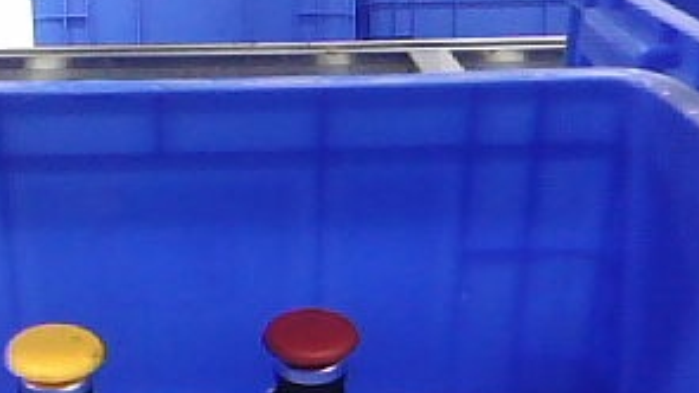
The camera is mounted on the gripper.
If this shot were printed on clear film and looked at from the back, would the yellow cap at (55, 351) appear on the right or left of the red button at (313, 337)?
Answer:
right
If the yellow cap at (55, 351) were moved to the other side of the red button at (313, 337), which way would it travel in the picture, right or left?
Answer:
right
